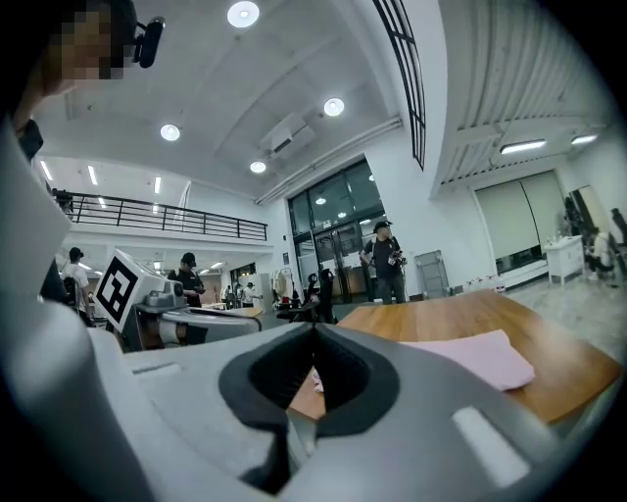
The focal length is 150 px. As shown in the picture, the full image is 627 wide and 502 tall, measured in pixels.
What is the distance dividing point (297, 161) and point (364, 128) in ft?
9.07

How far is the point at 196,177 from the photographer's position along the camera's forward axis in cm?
393.1

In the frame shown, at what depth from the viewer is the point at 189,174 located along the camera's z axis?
373.4cm

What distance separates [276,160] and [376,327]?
6.19 metres

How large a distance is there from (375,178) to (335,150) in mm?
1590

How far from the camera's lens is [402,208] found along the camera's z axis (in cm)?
344.9

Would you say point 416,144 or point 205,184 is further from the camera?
point 205,184

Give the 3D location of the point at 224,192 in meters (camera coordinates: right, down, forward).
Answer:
(-3.470, -2.252, 4.989)

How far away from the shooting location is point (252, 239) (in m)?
5.36

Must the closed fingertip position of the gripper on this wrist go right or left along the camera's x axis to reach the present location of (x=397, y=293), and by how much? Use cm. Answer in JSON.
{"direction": "right", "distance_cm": 124.7}

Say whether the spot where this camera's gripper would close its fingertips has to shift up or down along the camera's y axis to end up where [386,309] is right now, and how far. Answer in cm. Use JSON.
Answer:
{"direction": "down", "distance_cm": 36.6}

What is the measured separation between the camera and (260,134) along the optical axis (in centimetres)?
402.6

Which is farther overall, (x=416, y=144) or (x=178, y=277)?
(x=416, y=144)

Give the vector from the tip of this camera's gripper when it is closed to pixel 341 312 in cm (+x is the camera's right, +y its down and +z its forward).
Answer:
(73.8, 162.3, 372.3)

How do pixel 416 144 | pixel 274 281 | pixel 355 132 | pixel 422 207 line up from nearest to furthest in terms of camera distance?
pixel 416 144 < pixel 422 207 < pixel 355 132 < pixel 274 281

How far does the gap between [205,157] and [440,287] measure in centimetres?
820.4

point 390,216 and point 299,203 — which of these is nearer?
point 390,216

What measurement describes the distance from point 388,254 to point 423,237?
6.384 feet

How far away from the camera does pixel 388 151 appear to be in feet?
11.72

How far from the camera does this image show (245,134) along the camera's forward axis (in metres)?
3.86

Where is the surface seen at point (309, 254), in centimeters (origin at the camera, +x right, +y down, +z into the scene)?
(-20.6, 13.3, 547.7)

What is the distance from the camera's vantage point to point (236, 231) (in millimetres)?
5113

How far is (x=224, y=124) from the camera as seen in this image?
10.667 ft

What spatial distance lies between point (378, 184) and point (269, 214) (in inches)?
178.62

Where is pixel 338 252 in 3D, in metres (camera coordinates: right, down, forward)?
(0.780, 0.052, 4.785)

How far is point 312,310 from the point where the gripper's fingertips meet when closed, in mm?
1759

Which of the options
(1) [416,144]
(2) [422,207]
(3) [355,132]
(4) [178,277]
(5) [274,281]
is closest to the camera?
(4) [178,277]
